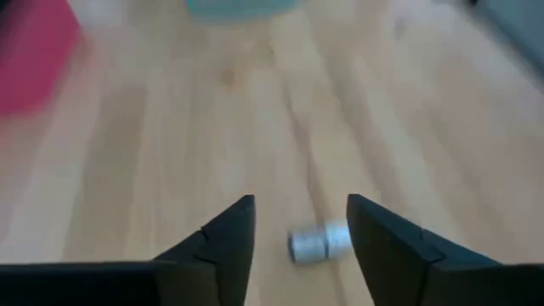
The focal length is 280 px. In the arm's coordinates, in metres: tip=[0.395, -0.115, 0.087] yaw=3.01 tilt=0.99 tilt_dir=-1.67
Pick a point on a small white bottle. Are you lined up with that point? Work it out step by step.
Small white bottle: at (319, 242)
Where the gripper would land if lowered straight down: (297, 263)
Offset right in the image ≈ 0.015 m
Offset up in the image ≈ 0.011 m
Image right, in the arm's axes = (cos(yaw), sin(yaw)) = (cos(3.01), sin(3.01)) = (-0.991, 0.131)
Image up, in the arm's axes = (-sin(yaw), cos(yaw)) = (-0.131, -0.991)
Move = offset right · image right + offset up · image up = 0.015 · (-0.991, 0.131) + 0.011 · (-0.131, -0.991) = (-0.016, -0.009) m
Goal = tip + move = (0.395, -0.115) + (-0.016, -0.009) = (0.379, -0.124) m
Distance to move = √((-0.016)² + (-0.009)²) = 0.018 m
Lined up (within 0.02 m)? 0.018 < 0.02, so yes
